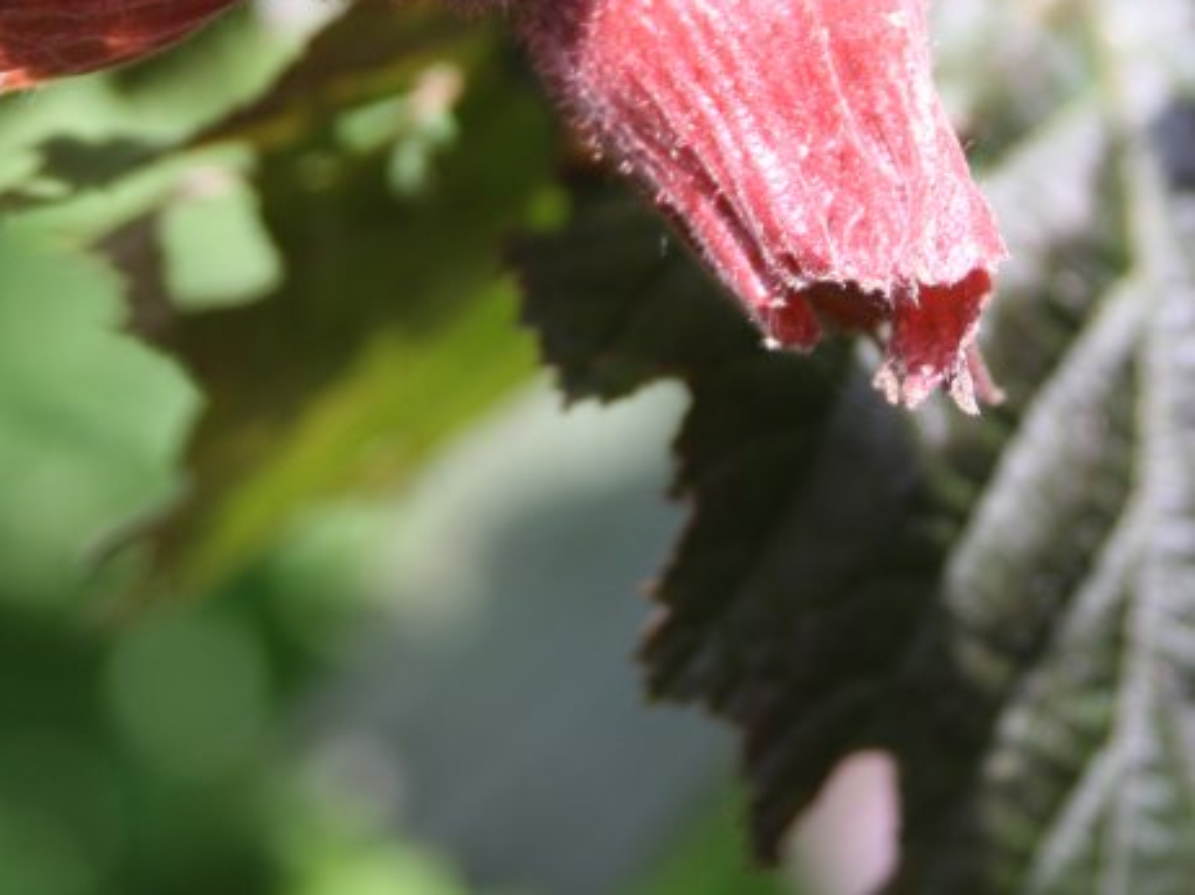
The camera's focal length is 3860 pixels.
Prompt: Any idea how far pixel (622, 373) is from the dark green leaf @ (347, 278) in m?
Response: 0.035 m

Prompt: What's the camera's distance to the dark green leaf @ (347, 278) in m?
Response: 0.246 m

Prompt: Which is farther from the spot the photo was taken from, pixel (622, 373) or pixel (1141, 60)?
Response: pixel (1141, 60)

